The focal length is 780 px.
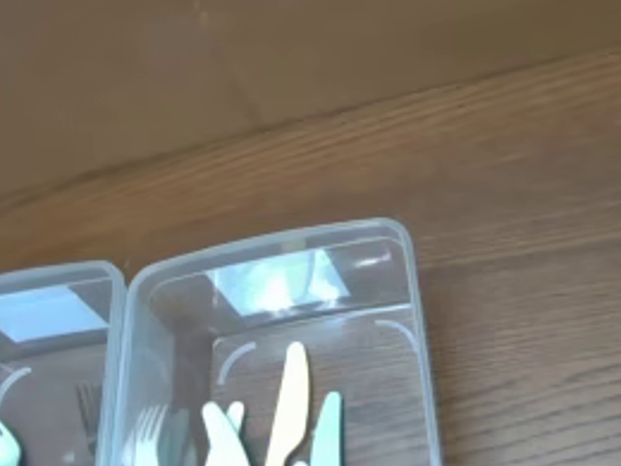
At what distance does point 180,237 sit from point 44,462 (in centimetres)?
19.7

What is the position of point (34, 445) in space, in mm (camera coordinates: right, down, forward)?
(-203, 158, 587)

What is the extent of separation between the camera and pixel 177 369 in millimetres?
549

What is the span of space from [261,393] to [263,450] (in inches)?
1.62

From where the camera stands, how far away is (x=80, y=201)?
70.1 centimetres

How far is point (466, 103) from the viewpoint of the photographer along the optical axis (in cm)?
61.3

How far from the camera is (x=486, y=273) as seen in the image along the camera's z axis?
53.5 centimetres

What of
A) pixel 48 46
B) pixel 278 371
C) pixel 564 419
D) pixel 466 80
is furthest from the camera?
pixel 466 80

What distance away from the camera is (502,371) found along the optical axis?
0.50 metres

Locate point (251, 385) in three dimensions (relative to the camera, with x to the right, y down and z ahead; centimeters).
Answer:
(-4.0, 10.8, 54.8)

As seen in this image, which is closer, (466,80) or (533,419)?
(533,419)

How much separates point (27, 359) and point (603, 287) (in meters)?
0.44

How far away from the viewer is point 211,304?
54.1cm

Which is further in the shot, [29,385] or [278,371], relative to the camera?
[29,385]

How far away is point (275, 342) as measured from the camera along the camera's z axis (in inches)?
21.96

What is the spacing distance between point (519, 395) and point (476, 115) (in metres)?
0.23

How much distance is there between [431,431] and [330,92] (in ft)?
1.06

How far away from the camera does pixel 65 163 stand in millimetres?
701

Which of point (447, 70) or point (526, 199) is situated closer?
point (526, 199)

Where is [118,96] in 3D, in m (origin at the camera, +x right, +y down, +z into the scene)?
(-0.150, -0.107, 0.630)

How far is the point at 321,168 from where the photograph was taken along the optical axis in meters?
0.63

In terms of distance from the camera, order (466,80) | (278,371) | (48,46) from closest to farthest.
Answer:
(278,371) → (48,46) → (466,80)

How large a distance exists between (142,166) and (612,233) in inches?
15.83
